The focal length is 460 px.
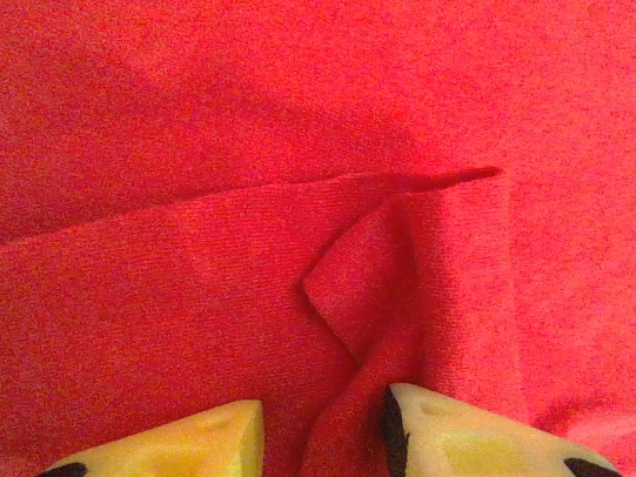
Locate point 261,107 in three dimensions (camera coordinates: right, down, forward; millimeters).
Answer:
(-11, -25, 87)

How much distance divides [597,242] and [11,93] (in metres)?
0.139

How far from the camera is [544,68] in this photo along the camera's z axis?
0.358 ft

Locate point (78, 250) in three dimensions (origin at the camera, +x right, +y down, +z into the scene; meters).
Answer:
(-0.042, 0.002, 0.081)

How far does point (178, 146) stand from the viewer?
0.083 m

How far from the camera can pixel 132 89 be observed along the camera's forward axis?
0.078 metres

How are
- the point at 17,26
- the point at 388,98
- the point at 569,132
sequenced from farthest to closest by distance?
the point at 569,132 > the point at 388,98 > the point at 17,26

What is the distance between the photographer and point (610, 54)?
0.116 metres

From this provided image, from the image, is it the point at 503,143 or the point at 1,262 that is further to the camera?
the point at 503,143

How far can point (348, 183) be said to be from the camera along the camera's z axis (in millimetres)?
95

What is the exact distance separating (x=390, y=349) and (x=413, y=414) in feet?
0.078

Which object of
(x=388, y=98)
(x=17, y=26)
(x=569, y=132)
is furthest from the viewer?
(x=569, y=132)

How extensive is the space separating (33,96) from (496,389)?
11.3 centimetres

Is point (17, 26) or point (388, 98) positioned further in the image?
point (388, 98)

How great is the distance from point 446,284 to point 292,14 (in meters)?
0.063

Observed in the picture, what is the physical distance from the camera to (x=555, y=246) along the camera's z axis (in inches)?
4.72

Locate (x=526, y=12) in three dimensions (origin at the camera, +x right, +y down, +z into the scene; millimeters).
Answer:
(47, -51, 104)

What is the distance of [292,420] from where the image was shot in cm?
10.0

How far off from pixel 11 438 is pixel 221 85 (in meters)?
0.074

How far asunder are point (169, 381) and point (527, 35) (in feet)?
0.355

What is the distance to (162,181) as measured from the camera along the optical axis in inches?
3.26

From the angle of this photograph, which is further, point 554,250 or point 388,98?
point 554,250

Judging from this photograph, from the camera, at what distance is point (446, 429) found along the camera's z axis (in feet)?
0.238
